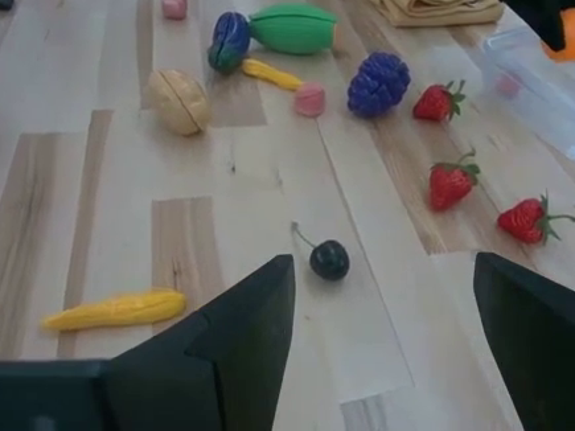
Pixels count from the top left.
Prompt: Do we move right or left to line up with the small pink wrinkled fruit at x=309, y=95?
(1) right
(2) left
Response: 2

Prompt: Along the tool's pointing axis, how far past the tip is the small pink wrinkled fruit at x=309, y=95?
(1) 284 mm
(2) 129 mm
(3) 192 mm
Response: 1

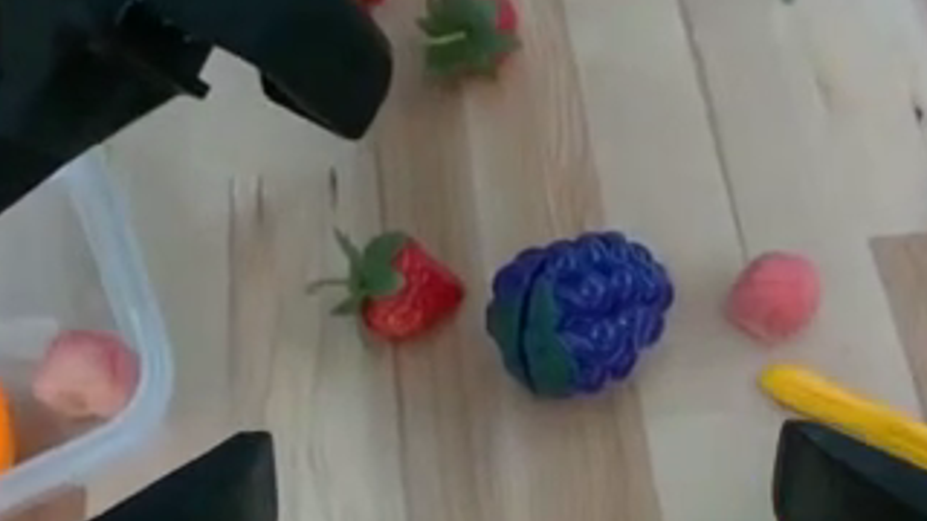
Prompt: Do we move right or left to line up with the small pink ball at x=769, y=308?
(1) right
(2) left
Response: 1

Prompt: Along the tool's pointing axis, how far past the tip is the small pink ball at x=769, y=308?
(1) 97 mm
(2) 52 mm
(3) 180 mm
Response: 3

